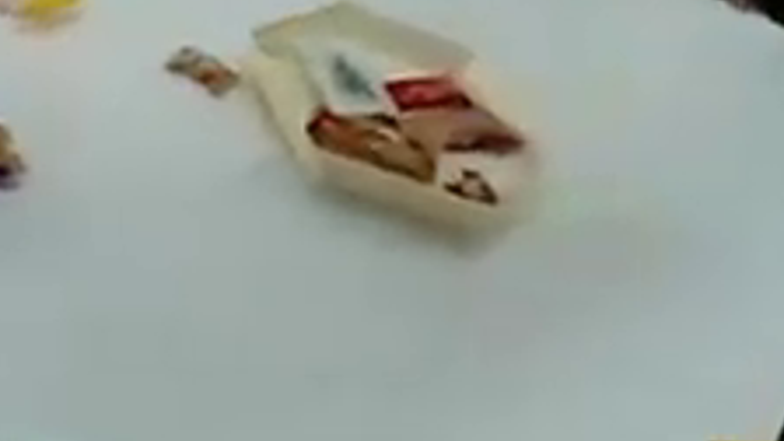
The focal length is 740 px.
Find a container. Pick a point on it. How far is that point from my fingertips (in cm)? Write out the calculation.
Where the fingertips would meet: pixel (362, 404), depth: about 12.4 cm
Container: pixel (334, 36), depth: about 53.8 cm
Ahead = object depth - fingertip depth = 53.8 - 12.4 = 41.4 cm
Right of the fingertips: about -2.8 cm
Down from the fingertips: about -11.0 cm
Straight-line distance = sqrt(ahead^2 + right^2 + down^2) = sqrt(41.4^2 + (-2.8)^2 + (-11.0)^2) = 42.9 cm
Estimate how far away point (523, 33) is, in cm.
74.1
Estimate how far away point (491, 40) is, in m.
0.687
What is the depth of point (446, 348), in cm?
35.6
